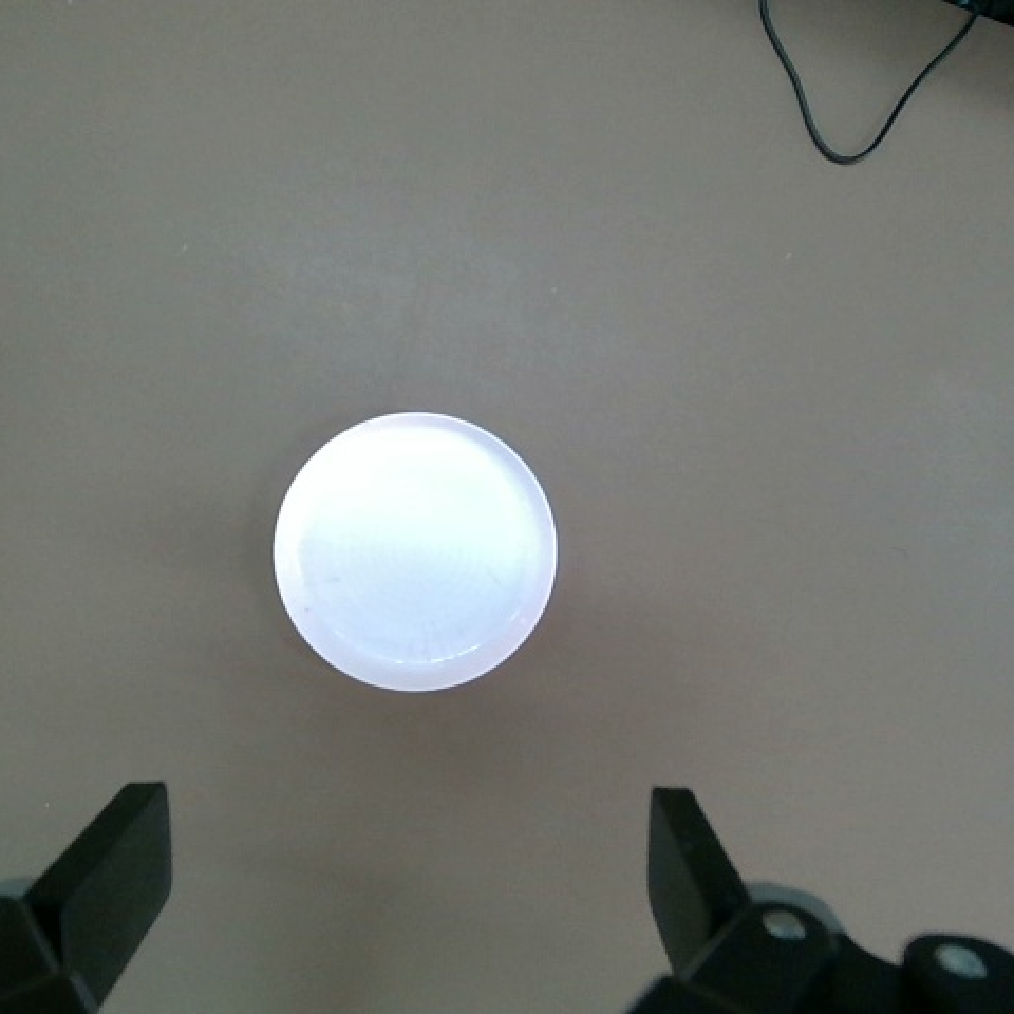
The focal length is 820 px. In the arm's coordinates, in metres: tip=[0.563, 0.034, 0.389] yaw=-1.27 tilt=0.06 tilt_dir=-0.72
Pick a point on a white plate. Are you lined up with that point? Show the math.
White plate: pixel (417, 529)
Where the gripper would land: (421, 551)
Gap right in the image ≈ -0.002 m
Gap up in the image ≈ 0.014 m
Image right, in the arm's axes = (cos(yaw), sin(yaw)) = (cos(-1.27), sin(-1.27)) = (0.296, -0.955)
Image up, in the arm's axes = (-sin(yaw), cos(yaw)) = (0.955, 0.296)
Move = gap right · image right + gap up · image up = -0.002 · (0.296, -0.955) + 0.014 · (0.955, 0.296) = (0.013, 0.006) m
Goal = tip + move = (0.563, 0.034) + (0.013, 0.006) = (0.576, 0.040) m
Distance to move = √(0.013² + 0.006²) = 0.014 m
Lined up (within 0.02 m)? 0.014 < 0.02, so yes
